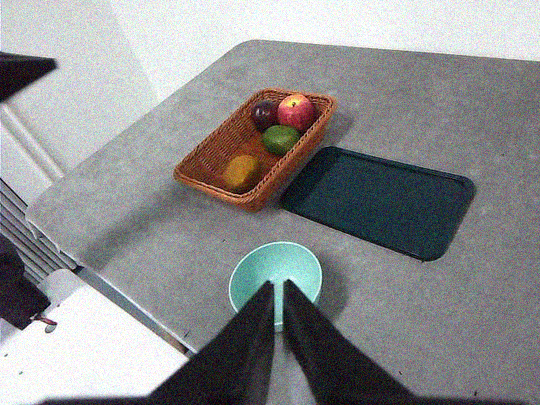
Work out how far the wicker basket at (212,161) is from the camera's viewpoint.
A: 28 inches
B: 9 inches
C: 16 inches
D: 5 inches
A

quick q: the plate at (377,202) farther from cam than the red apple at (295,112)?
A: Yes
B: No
B

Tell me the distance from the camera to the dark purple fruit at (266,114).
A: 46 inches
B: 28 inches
B

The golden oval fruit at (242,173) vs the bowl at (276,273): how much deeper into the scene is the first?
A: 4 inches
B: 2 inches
A

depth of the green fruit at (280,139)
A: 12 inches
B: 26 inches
B

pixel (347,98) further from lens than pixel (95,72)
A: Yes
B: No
B

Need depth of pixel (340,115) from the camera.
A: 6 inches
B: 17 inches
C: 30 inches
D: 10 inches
C

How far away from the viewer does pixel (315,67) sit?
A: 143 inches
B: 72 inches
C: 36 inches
C

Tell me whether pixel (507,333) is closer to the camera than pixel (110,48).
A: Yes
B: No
A

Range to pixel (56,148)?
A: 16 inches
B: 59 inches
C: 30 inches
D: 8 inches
B

